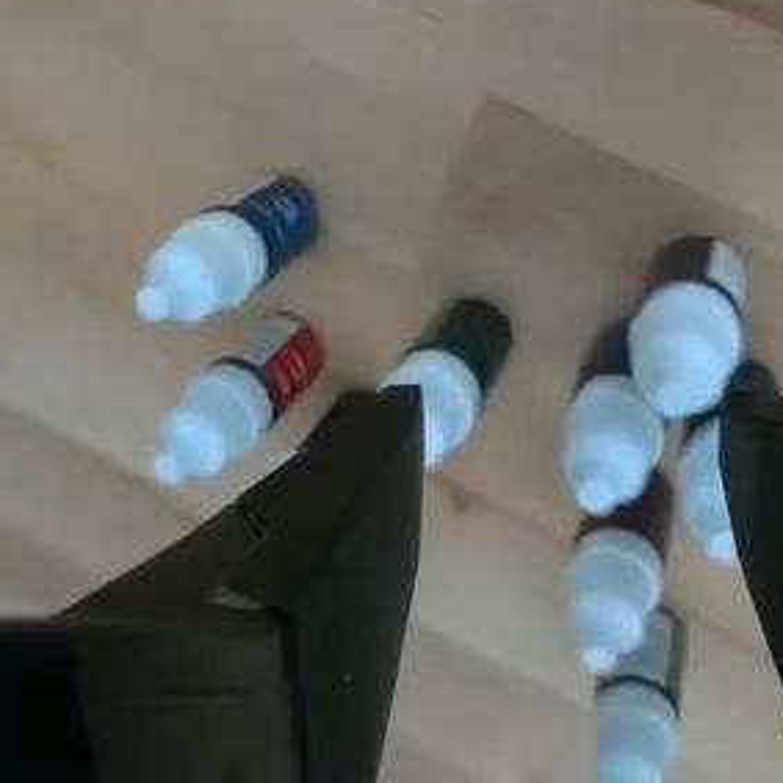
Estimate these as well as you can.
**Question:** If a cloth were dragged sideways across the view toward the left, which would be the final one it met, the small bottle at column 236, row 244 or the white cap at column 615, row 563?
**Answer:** the small bottle

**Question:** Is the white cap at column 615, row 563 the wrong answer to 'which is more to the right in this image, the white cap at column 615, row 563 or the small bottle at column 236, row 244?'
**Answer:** no

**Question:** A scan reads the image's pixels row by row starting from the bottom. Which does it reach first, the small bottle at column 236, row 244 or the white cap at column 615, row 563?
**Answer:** the white cap

